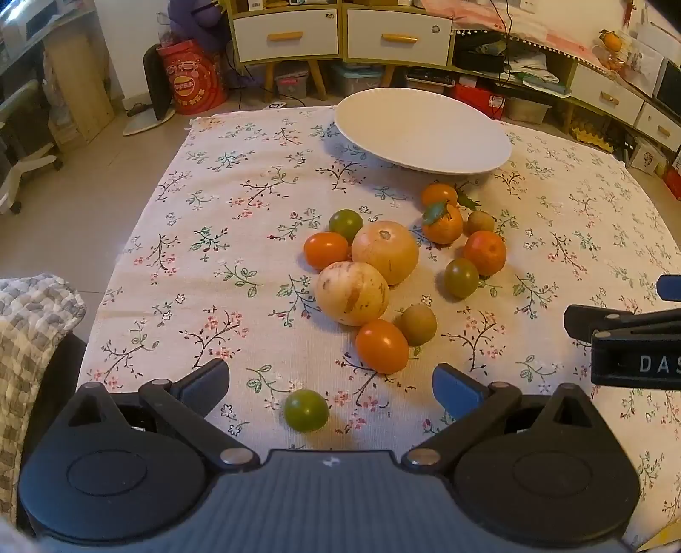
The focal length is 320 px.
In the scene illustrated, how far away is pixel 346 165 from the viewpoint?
316 millimetres

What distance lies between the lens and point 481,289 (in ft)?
0.801

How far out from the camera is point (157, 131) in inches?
42.23

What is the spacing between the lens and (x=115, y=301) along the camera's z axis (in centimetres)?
24.1

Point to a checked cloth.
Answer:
[30, 323]

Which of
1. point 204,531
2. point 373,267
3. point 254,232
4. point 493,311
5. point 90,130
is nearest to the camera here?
point 204,531

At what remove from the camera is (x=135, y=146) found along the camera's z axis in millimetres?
1030

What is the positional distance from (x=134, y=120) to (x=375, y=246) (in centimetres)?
156.4

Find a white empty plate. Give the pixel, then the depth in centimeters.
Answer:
(451, 141), 34.7 centimeters

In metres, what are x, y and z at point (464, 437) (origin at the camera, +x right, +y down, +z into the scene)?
(0.032, 0.035, 0.066)

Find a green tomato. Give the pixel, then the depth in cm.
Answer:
[307,409], 17.7 cm

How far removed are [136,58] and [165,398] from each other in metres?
1.760

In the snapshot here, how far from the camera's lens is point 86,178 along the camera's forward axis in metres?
0.959

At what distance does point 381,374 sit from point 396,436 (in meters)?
0.044

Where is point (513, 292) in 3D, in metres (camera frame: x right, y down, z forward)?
(0.158, 0.001, 0.242)

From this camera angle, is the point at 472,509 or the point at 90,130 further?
the point at 90,130

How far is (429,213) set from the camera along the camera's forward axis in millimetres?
254

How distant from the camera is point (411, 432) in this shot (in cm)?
18.5

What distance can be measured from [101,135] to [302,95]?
107.4 centimetres

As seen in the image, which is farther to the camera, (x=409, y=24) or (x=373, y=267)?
(x=409, y=24)
